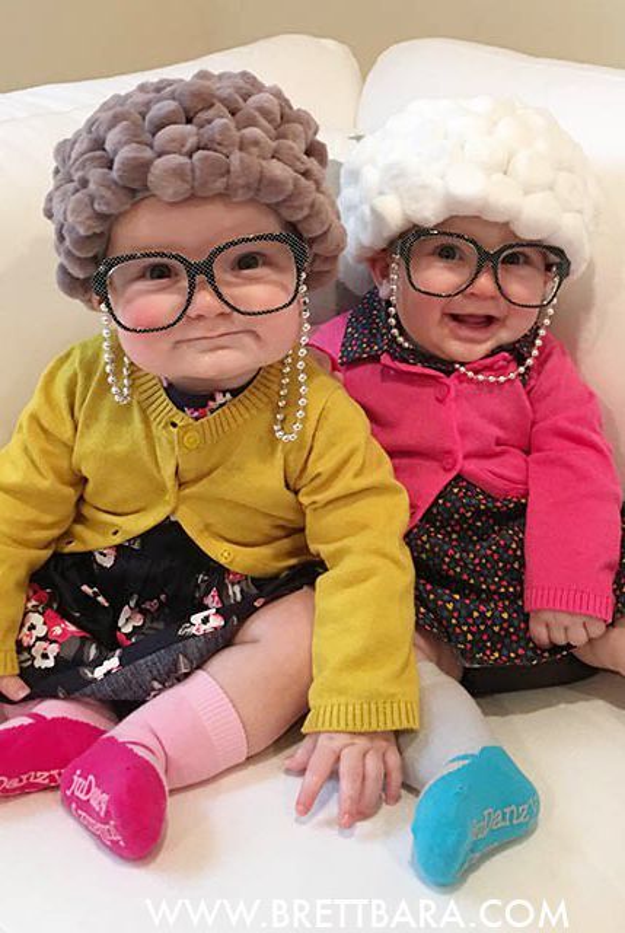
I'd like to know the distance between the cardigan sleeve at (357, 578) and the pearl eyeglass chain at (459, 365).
0.162 m
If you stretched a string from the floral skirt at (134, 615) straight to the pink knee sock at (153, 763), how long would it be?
0.124 m
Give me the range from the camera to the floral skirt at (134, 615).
0.957 m
